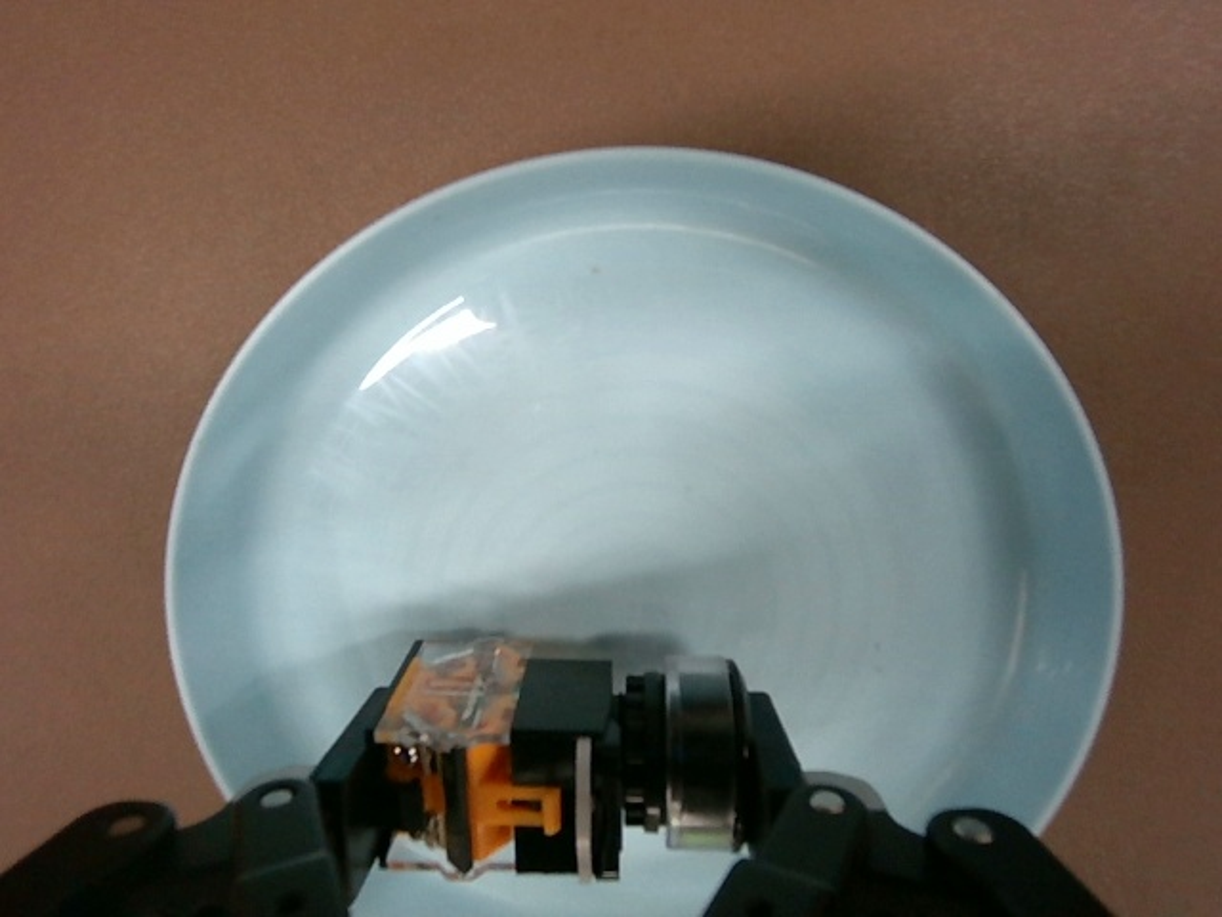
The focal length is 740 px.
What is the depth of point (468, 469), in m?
0.144
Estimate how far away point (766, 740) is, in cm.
13.4
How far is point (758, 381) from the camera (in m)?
0.138
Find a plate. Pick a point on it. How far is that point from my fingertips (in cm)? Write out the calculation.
Where the fingertips would meet: at (570, 746), depth ≈ 16.4 cm
Plate: at (631, 405), depth ≈ 14.0 cm
Forward = object depth - fingertip depth = 14.0 - 16.4 = -2.4 cm
Right of the fingertips ≈ 1.3 cm
Down from the fingertips ≈ -7.4 cm
Distance = √(forward² + right² + down²) = √((-2.4)² + 1.3² + (-7.4)²) = 7.9 cm
